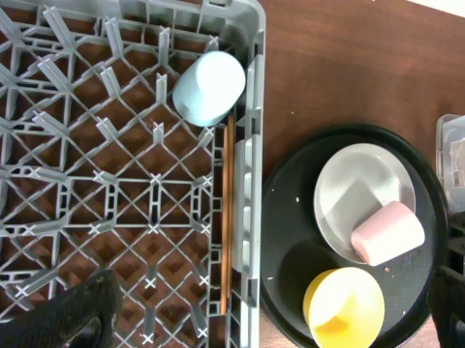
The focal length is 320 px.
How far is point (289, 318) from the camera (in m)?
0.450
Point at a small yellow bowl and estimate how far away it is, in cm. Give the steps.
Location: (344, 308)
Endpoints: (303, 307), (384, 307)
Size in pixels = 384 − 303 = 81 px
Actual size ≈ 12.0 cm
Depth = focal length × actual size ÷ size in pixels = 320 × 12.0 ÷ 81 = 47.4 cm
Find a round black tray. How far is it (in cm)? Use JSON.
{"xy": [298, 255], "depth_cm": 46.4}
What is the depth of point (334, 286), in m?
0.459
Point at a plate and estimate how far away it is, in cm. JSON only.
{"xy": [363, 182], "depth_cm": 51.1}
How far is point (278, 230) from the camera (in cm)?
45.7
